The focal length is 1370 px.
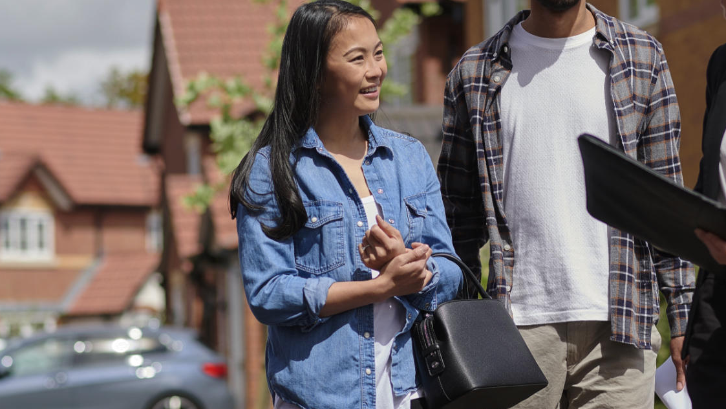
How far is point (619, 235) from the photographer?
387 cm

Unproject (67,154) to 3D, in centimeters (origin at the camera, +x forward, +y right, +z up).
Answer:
(5364, -1151, 195)

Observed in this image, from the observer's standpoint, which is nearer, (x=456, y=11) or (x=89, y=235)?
(x=456, y=11)

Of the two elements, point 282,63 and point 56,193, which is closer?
point 282,63

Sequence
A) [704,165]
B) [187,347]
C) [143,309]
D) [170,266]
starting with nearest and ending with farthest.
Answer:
[704,165] → [187,347] → [170,266] → [143,309]

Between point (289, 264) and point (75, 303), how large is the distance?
4644cm

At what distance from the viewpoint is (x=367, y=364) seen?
11.2 ft

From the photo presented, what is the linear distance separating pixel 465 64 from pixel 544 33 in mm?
254

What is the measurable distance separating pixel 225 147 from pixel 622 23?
9310 mm

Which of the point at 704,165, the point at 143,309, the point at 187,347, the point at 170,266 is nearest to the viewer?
the point at 704,165

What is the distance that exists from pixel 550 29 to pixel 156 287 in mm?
46522

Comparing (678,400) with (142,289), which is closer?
(678,400)

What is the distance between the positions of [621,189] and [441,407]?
744 mm

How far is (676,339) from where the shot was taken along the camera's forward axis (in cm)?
389

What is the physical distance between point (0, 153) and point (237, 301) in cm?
2613

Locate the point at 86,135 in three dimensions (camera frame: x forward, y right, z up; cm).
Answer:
(5510, -1108, 276)

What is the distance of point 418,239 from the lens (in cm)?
359

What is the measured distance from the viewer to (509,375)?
3.46 meters

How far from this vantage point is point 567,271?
3.87 metres

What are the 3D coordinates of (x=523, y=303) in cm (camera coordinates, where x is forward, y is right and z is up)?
(392, 46, -28)

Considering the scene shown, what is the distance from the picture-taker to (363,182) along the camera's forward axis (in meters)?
3.60

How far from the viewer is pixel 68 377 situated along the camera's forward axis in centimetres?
1953

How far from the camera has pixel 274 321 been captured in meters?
3.40
